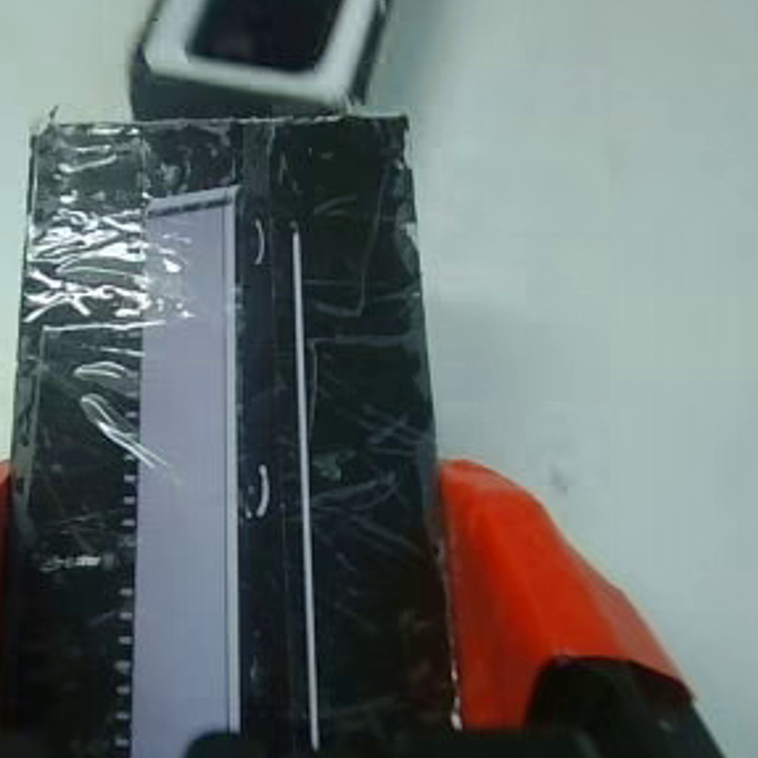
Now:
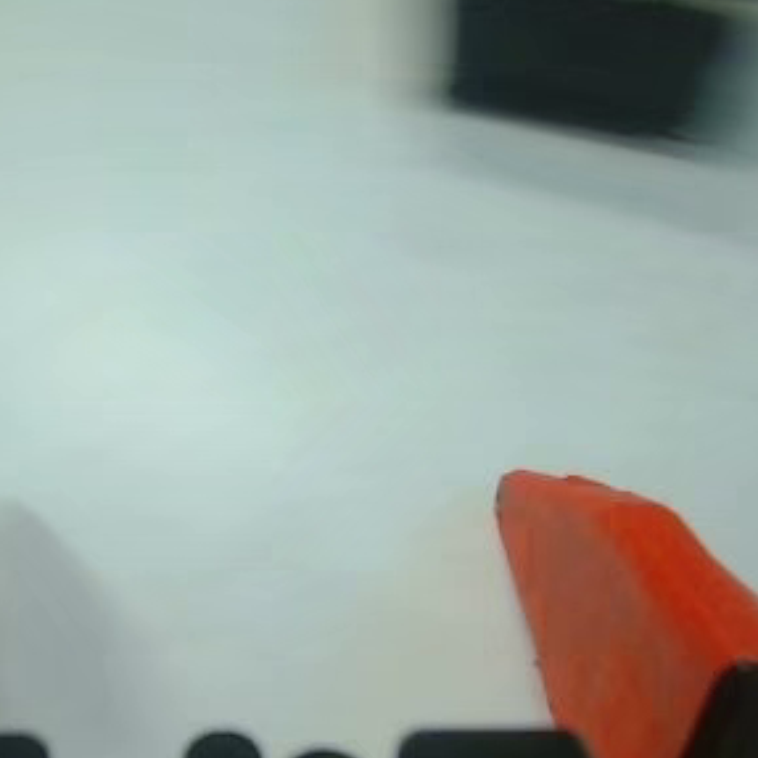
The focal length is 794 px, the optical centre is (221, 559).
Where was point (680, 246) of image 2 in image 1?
hidden
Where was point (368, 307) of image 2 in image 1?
hidden
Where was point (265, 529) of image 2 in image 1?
hidden
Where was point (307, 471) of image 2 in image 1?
hidden
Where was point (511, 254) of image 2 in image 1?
hidden
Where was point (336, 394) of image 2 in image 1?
hidden
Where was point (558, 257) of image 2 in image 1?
hidden
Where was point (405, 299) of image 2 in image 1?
hidden
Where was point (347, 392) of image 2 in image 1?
hidden
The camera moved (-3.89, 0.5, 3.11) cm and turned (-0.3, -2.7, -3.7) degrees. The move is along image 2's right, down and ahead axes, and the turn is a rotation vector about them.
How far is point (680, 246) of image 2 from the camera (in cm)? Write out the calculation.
Same point in image 1: hidden, so can't triangulate
Estimated depth: about 15.2 cm
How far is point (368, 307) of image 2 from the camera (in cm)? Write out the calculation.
Same point in image 1: hidden, so can't triangulate
Estimated depth: about 15.4 cm
